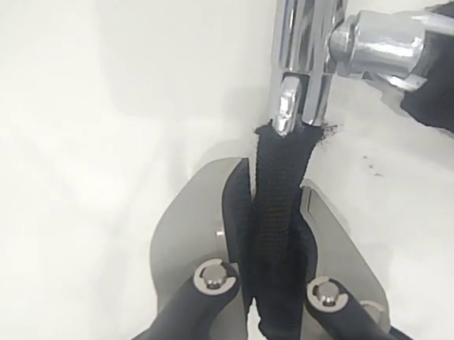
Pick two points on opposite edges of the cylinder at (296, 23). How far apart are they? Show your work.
Actual size ≈ 1.6 cm
Opposite edges: (275, 21), (335, 28)
Apparent size = √((335 - 275)² + (28 - 21)²) = 60 px
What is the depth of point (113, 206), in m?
0.142
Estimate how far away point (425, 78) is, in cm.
9.8
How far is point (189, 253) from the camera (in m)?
0.097
